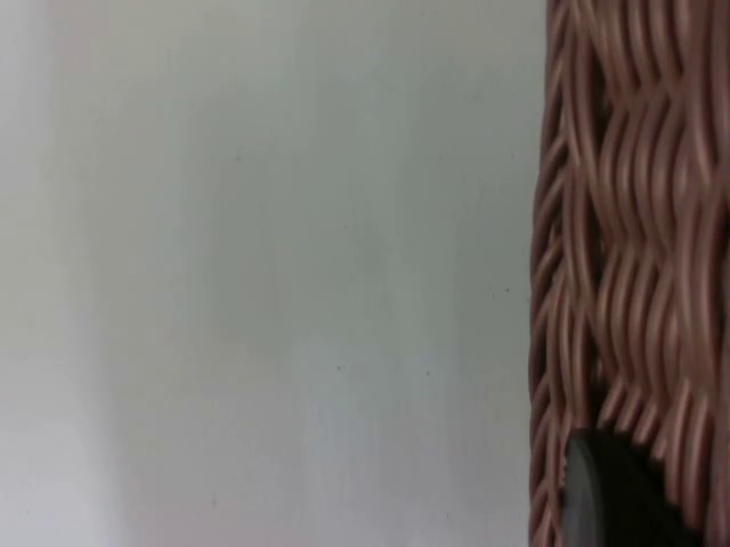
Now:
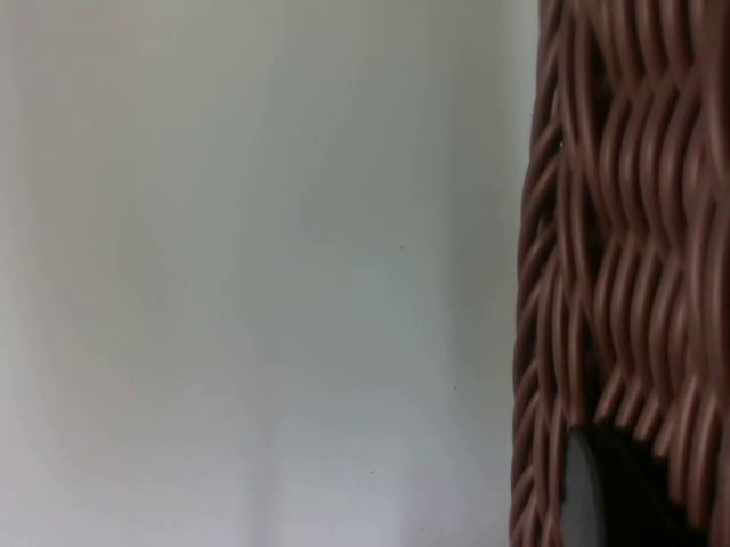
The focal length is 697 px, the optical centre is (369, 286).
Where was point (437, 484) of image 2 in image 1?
[331, 515]
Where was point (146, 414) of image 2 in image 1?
out of view
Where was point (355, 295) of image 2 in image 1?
[178, 235]
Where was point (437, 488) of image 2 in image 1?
[332, 520]
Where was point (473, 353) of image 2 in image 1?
[374, 319]
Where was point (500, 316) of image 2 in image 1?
[409, 264]
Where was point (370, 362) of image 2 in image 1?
[211, 338]
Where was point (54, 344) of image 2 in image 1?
out of view
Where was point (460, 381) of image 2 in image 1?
[356, 359]
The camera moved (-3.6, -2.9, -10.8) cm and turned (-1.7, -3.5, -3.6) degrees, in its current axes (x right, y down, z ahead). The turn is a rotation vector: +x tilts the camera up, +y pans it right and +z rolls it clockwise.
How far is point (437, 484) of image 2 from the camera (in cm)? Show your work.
Same point in image 1: (331, 515)
Lens distortion: small
Corrected for the turn = (331, 515) rotated by (1.7, 3.5, 3.6) degrees = (360, 490)
Shift in x = 360 - 437 = -77 px
Pixels from centre = 360 - 369 = -9 px
Depth = (focal length * move right - pixels from centre * move ahead) / shift = (697 * (-3.6) - (-9) * (-10.8)) / (-77) = (-2509.2 - 97.2) / (-77) = -2606.4 / (-77) = 33.8 cm
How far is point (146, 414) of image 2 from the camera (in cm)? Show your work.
Same point in image 1: out of view, so can't triangulate
Depth by eye ~ 28.2 cm
